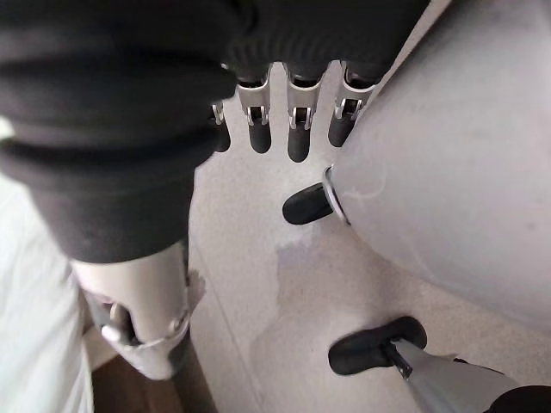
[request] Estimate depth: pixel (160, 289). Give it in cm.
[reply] 11.5 centimetres
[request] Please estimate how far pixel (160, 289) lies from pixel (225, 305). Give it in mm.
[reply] 536 millimetres
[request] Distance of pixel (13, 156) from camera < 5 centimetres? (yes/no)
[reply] no
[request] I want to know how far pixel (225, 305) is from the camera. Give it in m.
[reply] 0.623 metres
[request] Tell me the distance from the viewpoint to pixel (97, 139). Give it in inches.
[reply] 2.7 inches
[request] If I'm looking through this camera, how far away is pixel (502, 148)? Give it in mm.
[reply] 77 millimetres
